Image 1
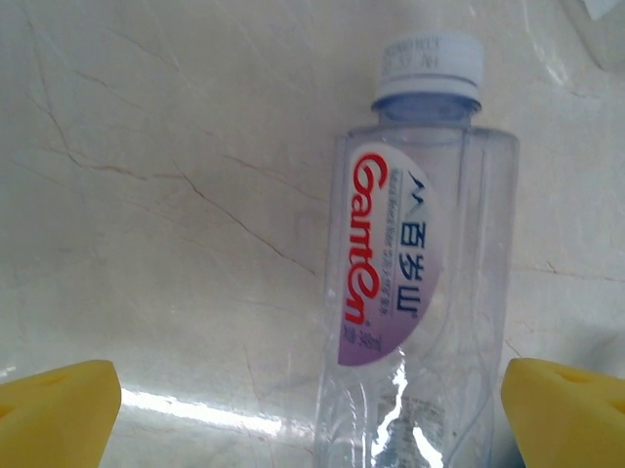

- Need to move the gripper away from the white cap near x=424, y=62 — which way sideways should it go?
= left
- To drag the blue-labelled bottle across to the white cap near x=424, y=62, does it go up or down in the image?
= up
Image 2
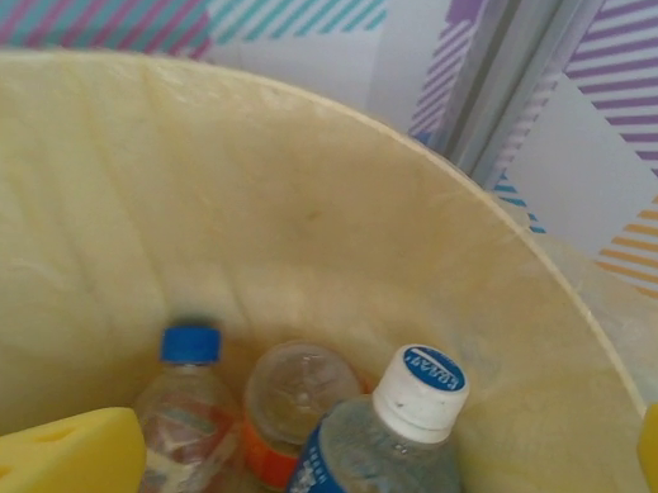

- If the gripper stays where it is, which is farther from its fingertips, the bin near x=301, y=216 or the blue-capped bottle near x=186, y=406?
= blue-capped bottle
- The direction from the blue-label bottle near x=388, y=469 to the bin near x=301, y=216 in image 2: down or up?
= up
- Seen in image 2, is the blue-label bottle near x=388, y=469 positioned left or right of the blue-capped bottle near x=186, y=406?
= right
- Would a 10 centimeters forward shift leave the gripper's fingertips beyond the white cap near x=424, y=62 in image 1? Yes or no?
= yes
